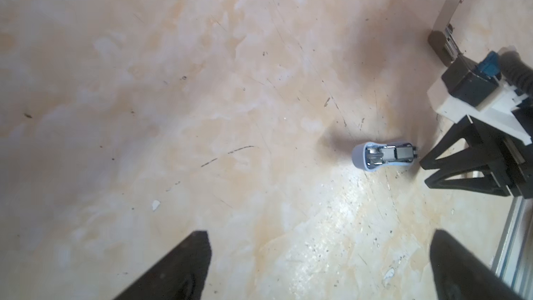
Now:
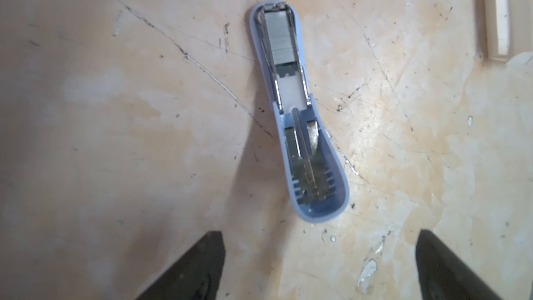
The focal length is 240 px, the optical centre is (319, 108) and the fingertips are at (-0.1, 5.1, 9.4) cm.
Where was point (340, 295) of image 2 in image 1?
[373, 281]
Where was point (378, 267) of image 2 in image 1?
[394, 274]
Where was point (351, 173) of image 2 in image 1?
[394, 213]
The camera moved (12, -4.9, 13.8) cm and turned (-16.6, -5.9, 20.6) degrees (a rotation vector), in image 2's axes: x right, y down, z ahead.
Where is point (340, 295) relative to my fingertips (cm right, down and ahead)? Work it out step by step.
Same point in image 1: (373, 281)
Lens distortion: small
Without the rotation = (373, 281) rotated by (16.6, 5.9, -20.6) degrees = (431, 167)
Disparity in y = 167 − 295 = -128 px
Pixels from centre = 167 − 108 = 59 px
Depth = (focal length × move down − pixels from centre × move ahead) / disparity = (240 × (-4.9) − 59 × 13.8) / (-128) = (-1176 − 814.2) / (-128) = -1990.2 / (-128) = 15.5 cm
Right of the camera ≈ 1.4 cm
Down from the camera ≈ 11.3 cm
Offset = (right, down, depth) − fingertips = (1.4, 11.3, 15.5) − (-0.1, 5.1, 9.4) = (1.5, 6.2, 6.1) cm
Between the fingers? no
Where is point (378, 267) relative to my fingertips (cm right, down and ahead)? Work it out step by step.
Same point in image 1: (394, 274)
Lens distortion: small
Without the rotation = (394, 274) rotated by (16.6, 5.9, -20.6) degrees = (449, 156)
Disparity in y = 156 − 267 = -111 px
Pixels from centre = 156 − 108 = 48 px
Depth = (focal length × move down − pixels from centre × move ahead) / disparity = (240 × (-4.9) − 48 × 13.8) / (-111) = (-1176 − 662.4) / (-111) = -1838.4 / (-111) = 16.6 cm
Right of the camera ≈ 4.1 cm
Down from the camera ≈ 10.3 cm
Offset = (right, down, depth) − fingertips = (4.1, 10.3, 16.6) − (-0.1, 5.1, 9.4) = (4.2, 5.2, 7.2) cm
Between the fingers? no
